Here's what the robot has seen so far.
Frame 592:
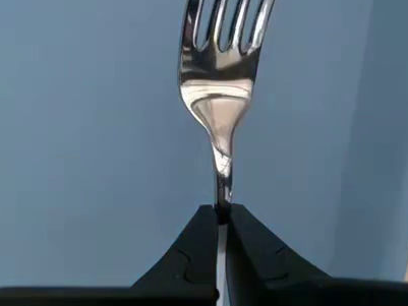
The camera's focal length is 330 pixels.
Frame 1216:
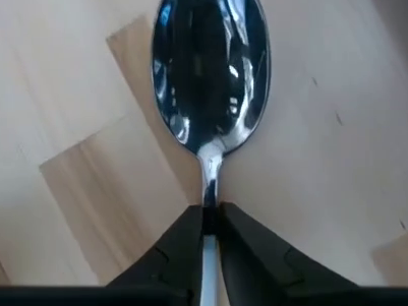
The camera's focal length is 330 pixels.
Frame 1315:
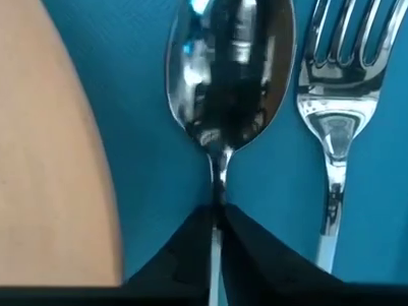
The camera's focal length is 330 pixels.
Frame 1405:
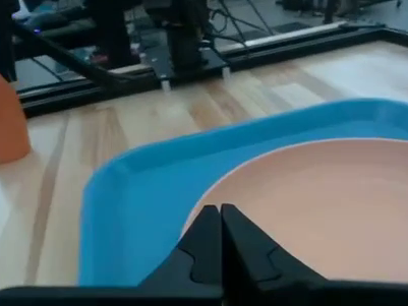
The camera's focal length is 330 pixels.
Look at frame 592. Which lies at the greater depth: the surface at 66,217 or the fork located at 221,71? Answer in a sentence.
The surface at 66,217 is further away.
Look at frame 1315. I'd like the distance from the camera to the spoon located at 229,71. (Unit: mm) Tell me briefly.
96 mm or so.
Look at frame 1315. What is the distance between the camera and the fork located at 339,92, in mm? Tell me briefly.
102 mm.
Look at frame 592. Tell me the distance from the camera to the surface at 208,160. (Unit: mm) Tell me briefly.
144 mm, roughly.
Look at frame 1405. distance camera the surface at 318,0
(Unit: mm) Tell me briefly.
Somewhere near 4495 mm.
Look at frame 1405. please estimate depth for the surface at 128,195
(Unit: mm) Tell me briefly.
Depth: 317 mm.
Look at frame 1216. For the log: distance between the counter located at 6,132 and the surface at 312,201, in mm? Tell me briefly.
Estimated: 102 mm.
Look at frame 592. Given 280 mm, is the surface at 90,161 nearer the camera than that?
yes
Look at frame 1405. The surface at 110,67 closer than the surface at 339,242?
no
